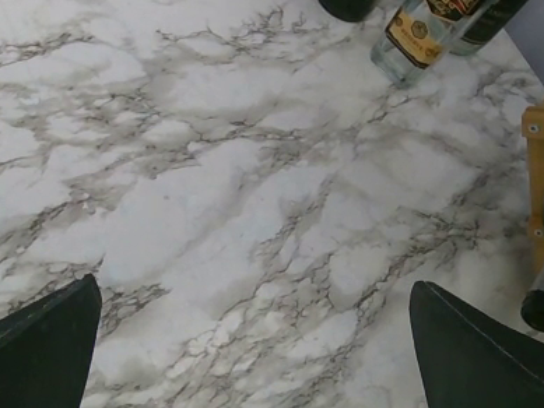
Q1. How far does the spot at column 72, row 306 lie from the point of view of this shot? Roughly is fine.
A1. Around 5 in

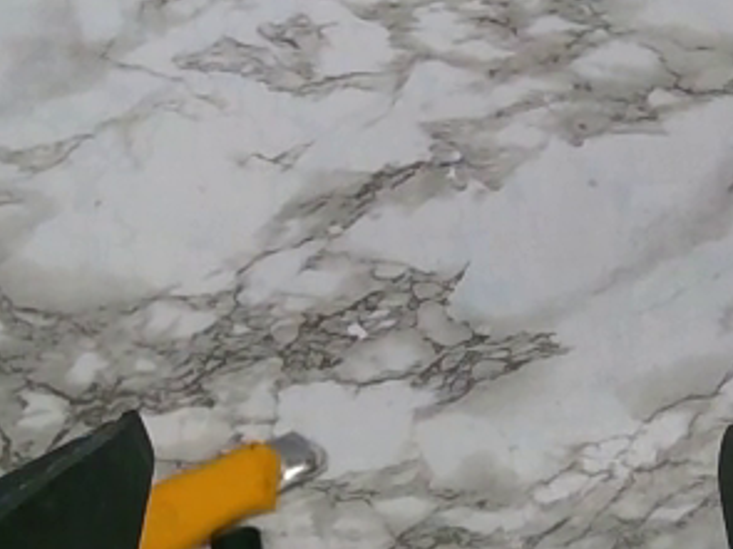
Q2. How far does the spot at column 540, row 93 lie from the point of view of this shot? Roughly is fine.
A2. Around 18 in

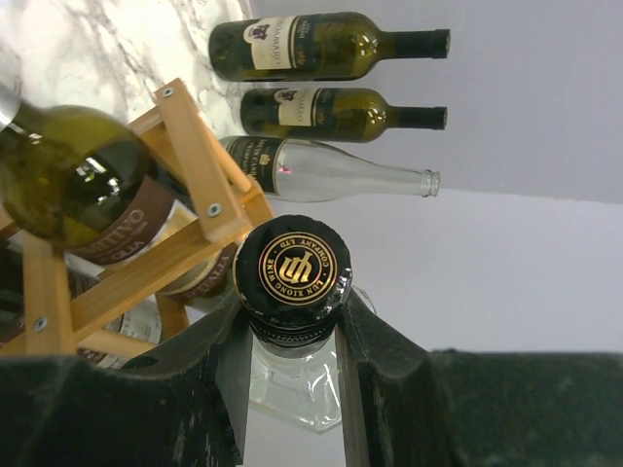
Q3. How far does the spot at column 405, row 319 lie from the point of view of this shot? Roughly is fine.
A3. Around 19 in

